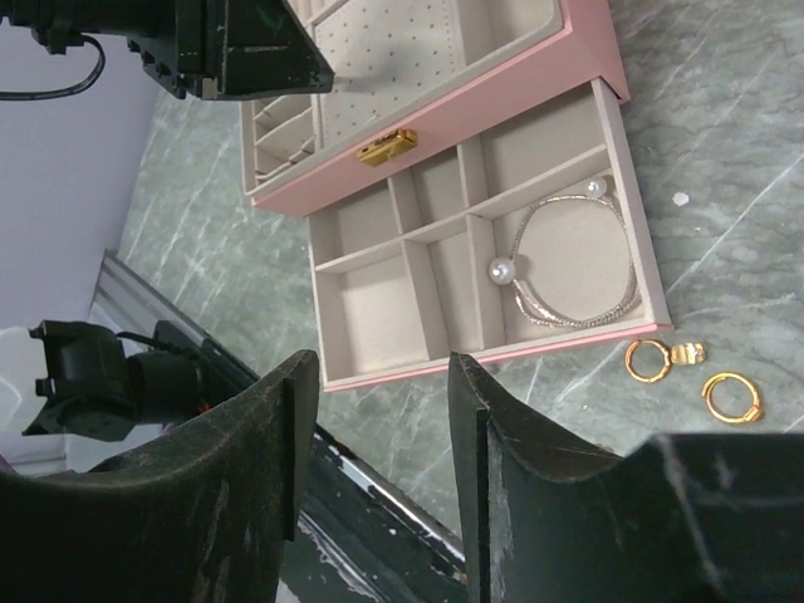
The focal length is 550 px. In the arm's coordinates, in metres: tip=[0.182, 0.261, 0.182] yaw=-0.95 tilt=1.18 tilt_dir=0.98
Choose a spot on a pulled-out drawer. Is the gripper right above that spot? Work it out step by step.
Pulled-out drawer: pixel (388, 303)
Where the gripper would land: (610, 380)
Error right in the image ≈ -0.145 m
Error up in the image ≈ 0.056 m
Image right, in the arm's axes = (cos(yaw), sin(yaw)) = (cos(-0.95), sin(-0.95)) = (0.582, -0.813)
Image up, in the arm's axes = (-sin(yaw), cos(yaw)) = (0.813, 0.582)
Move = error right * image right + error up * image up = -0.145 * (0.582, -0.813) + 0.056 * (0.813, 0.582) = (-0.039, 0.150) m
Goal = tip + move = (0.182, 0.261) + (-0.039, 0.150) = (0.143, 0.411) m
Length of the move = sqrt((-0.039)^2 + 0.150^2) = 0.155 m
Lined up (within 0.02 m)? 0.155 >= 0.02, so no
